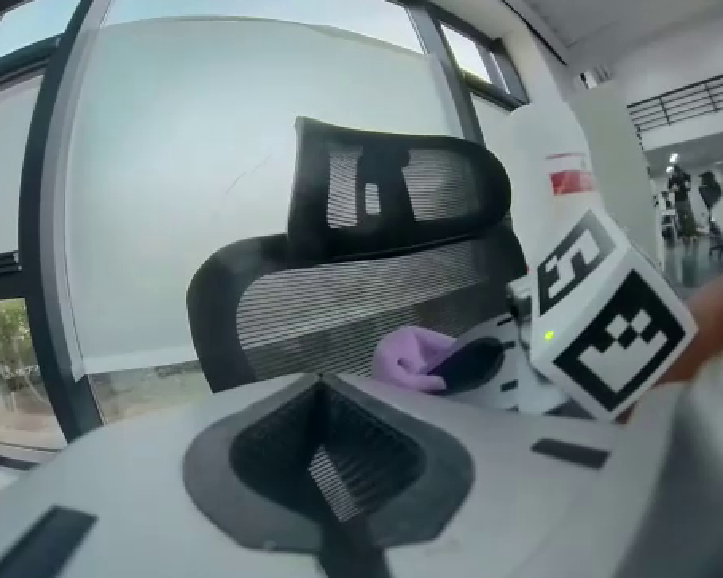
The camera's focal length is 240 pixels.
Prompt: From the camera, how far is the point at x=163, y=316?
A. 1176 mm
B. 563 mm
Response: B

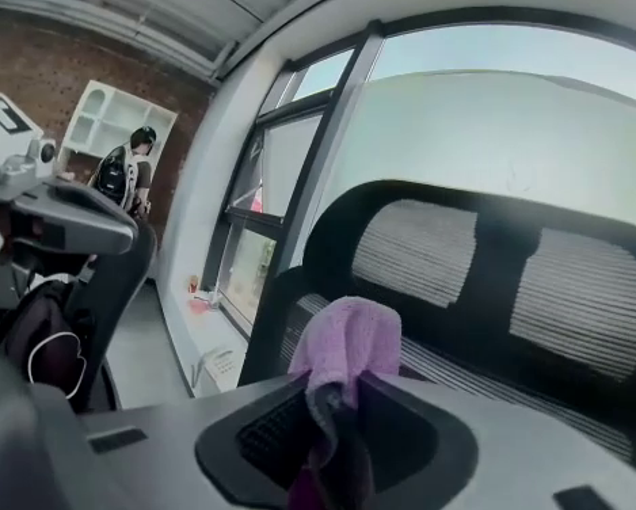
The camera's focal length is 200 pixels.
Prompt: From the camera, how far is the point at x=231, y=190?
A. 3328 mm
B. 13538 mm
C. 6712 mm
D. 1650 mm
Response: D

